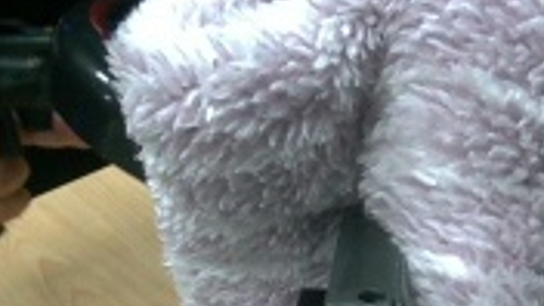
Measured point to point, the cloth at (421, 54) and the spot at (211, 174) are 0.03 m apart.
The distance between the lens and the cloth at (421, 54) is 0.09 m.
Of the spot at (109, 227) and the spot at (211, 174), the one sitting further away is the spot at (109, 227).
The spot at (431, 245) appears at a camera distance of 0.09 m.
The camera sees the spot at (279, 69) at a depth of 0.09 m.
Looking through the camera, the spot at (289, 60) is about 0.09 m away.
The depth of the spot at (282, 4) is 0.09 m.
